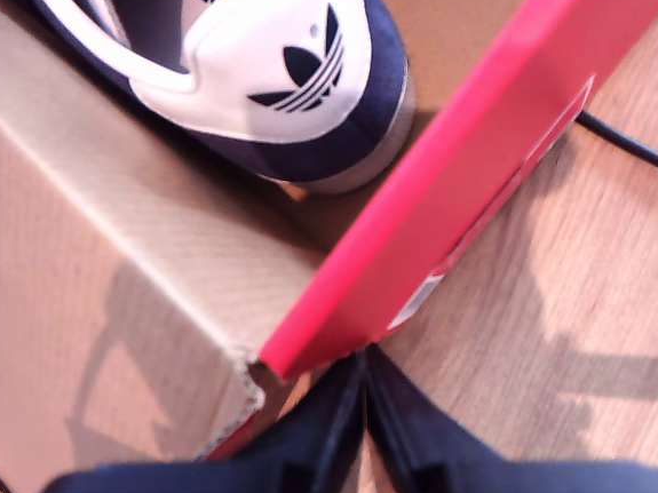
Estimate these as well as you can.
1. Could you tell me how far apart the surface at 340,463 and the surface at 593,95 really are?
about 14.2 cm
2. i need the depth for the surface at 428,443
about 8.3 cm
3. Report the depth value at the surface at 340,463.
about 9.2 cm
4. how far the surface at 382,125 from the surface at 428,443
about 9.7 cm
